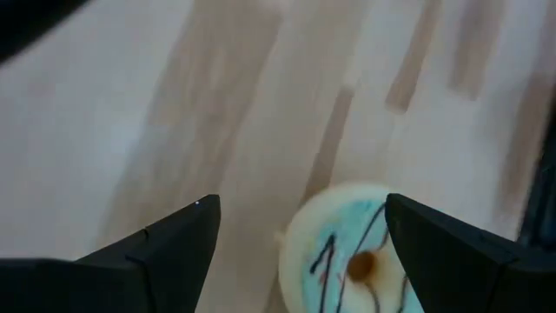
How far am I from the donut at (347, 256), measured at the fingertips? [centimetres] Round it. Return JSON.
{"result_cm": 4}

